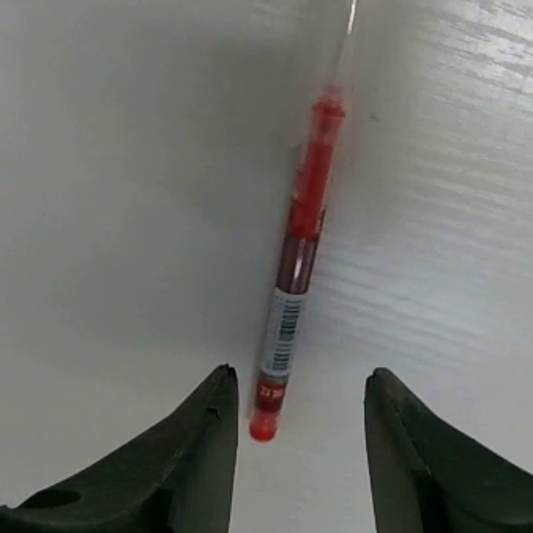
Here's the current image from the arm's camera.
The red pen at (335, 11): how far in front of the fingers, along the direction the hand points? About 6.4 cm
